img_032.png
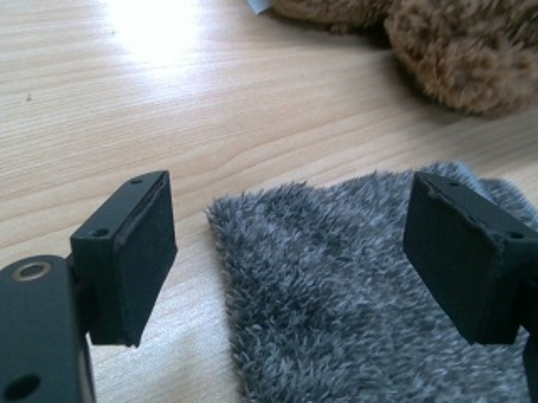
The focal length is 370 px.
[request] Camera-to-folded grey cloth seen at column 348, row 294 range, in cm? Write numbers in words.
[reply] Fourteen centimetres
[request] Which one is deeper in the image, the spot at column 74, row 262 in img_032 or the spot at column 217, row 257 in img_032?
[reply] The spot at column 217, row 257 in img_032
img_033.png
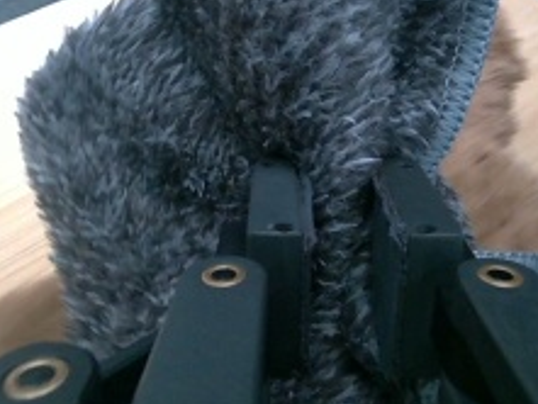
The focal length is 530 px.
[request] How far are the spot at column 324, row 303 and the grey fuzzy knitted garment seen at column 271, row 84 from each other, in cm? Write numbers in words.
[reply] Four centimetres
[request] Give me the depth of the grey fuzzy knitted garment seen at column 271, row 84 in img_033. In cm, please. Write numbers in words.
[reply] Ten centimetres
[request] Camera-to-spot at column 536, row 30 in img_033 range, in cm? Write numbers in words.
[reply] Forty-one centimetres
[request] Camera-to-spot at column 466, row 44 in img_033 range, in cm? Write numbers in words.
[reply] Twelve centimetres
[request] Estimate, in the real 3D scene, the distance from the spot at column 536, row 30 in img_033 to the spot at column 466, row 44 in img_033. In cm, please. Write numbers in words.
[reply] Thirty-five centimetres
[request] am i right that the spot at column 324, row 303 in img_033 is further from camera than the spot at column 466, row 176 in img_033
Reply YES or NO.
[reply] NO
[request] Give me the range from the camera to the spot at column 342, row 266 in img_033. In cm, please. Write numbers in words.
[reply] Ten centimetres
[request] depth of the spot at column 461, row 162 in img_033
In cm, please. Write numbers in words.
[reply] Thirty-three centimetres
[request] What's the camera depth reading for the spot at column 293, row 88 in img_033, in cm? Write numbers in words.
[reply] Ten centimetres
